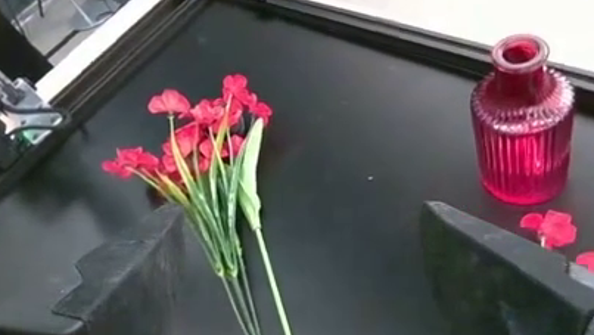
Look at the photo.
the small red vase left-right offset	Right 144 mm
